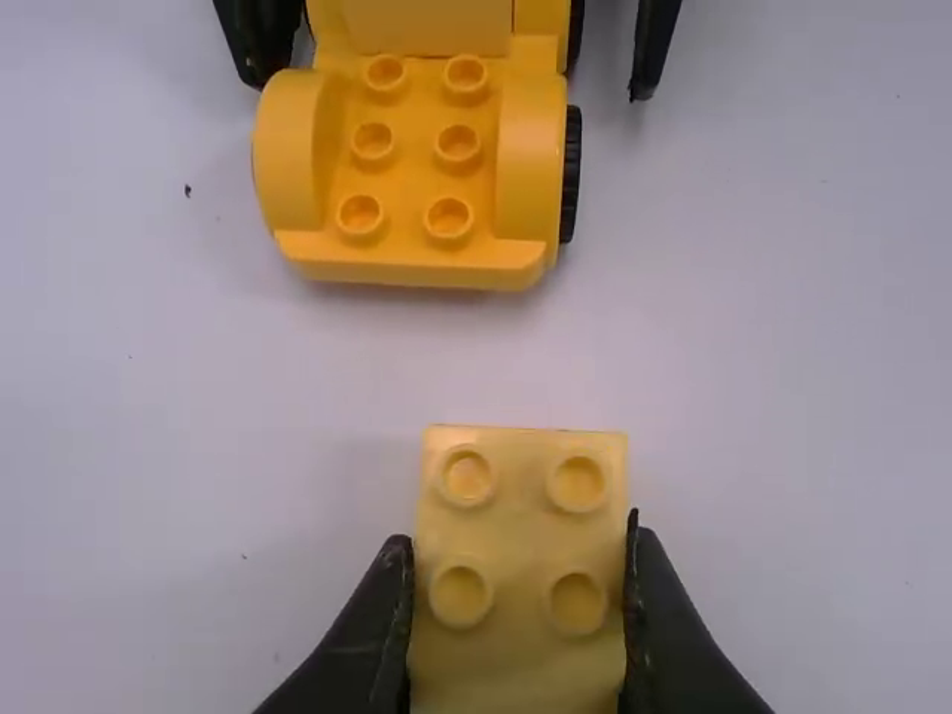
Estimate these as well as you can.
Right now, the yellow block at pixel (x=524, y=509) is 2.0 cm from the gripper tips.
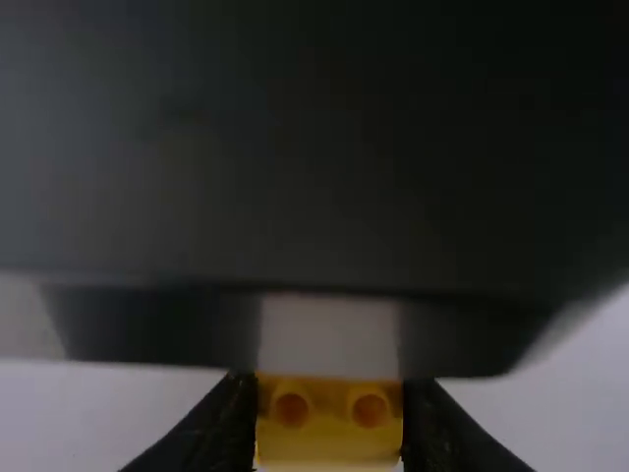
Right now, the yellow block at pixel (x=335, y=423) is 1.5 cm from the gripper tips.
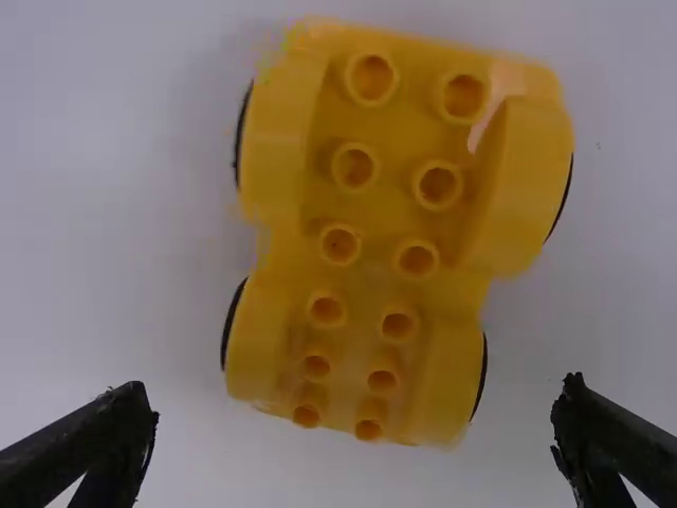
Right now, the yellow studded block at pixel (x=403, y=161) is 5.6 cm from the gripper tips.
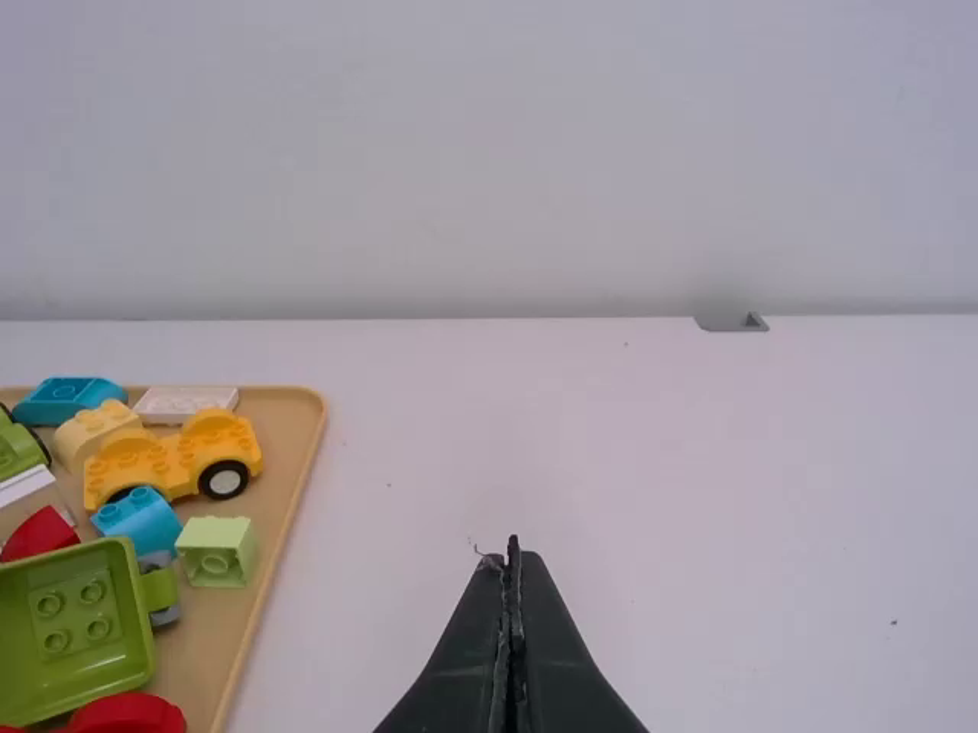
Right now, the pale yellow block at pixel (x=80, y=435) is 39.3 cm from the gripper tips.
